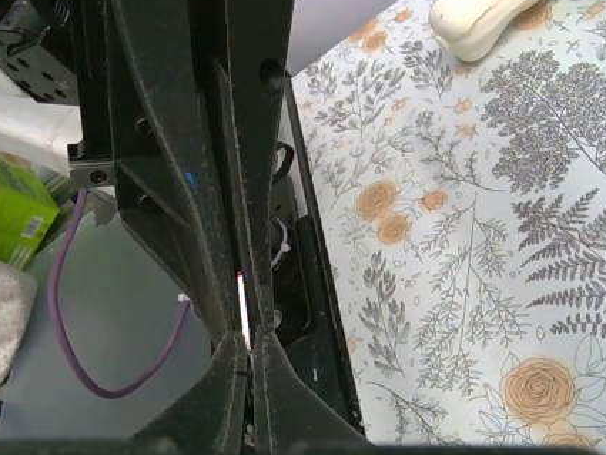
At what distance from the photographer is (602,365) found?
0.317m

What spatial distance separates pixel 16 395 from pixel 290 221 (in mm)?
455

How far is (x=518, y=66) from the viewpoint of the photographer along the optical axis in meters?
0.481

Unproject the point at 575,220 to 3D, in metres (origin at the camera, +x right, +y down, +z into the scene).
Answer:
(0.175, -0.004, 0.376)

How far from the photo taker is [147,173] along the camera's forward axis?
0.596ft

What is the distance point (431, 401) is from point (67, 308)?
0.546m

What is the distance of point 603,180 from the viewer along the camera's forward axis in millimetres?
379

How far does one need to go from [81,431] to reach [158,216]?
18.68 inches

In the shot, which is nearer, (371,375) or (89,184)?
(89,184)

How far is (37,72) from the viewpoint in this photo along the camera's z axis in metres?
0.287

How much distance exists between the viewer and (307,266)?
0.499 metres

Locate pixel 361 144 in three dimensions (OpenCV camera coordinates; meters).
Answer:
(0.054, -0.078, 0.546)

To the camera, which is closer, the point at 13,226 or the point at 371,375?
the point at 371,375

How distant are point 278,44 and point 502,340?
0.264 meters

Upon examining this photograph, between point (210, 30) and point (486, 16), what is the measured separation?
0.373 m

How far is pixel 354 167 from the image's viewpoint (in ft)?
1.754

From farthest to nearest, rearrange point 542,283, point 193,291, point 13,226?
1. point 13,226
2. point 542,283
3. point 193,291

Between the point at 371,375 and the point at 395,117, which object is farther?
the point at 395,117

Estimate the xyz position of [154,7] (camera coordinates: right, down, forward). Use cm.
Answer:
(-4.0, -5.9, 15.1)

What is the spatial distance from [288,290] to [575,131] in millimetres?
249

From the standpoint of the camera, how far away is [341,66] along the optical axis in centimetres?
63.8

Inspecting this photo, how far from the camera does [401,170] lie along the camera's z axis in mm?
495

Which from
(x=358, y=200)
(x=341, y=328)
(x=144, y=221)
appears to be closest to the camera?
(x=144, y=221)
